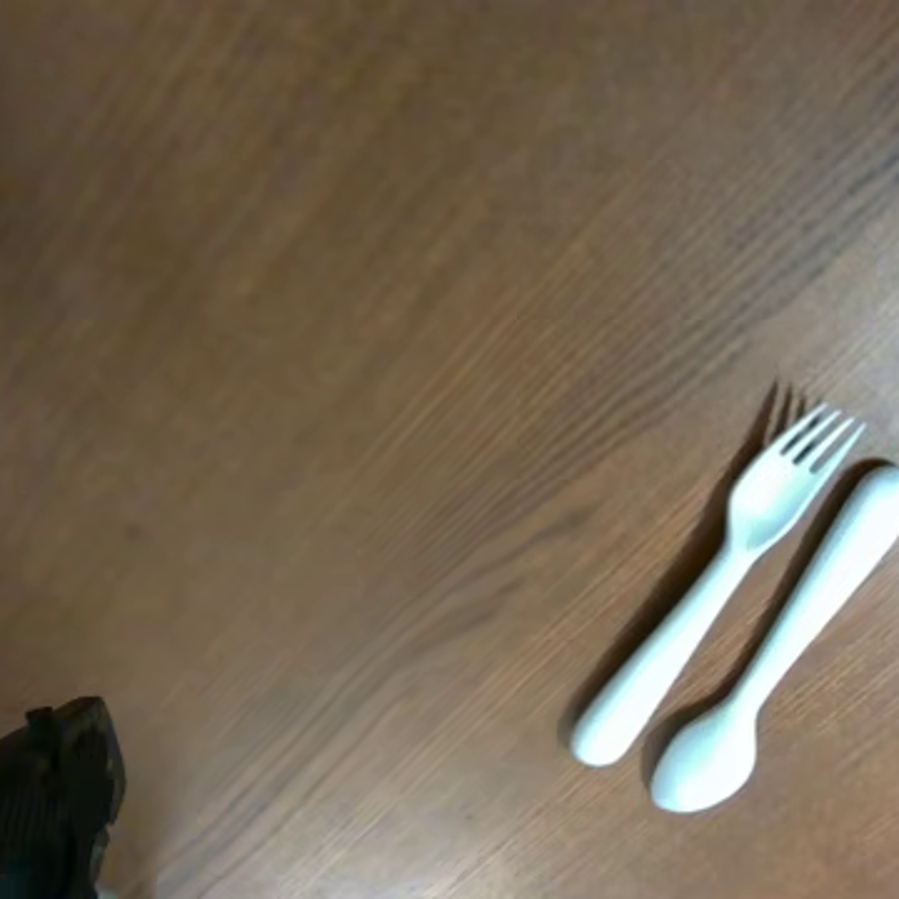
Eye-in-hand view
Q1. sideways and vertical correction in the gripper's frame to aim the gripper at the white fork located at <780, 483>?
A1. 8.9 cm to the right; 5.2 cm down

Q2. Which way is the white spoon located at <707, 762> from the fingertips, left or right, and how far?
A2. 7.4 cm to the right

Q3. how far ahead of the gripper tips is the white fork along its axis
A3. around 16.9 cm

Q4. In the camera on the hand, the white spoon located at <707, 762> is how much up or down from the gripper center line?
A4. 16.3 cm down

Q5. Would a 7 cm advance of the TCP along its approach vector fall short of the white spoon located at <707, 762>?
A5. yes

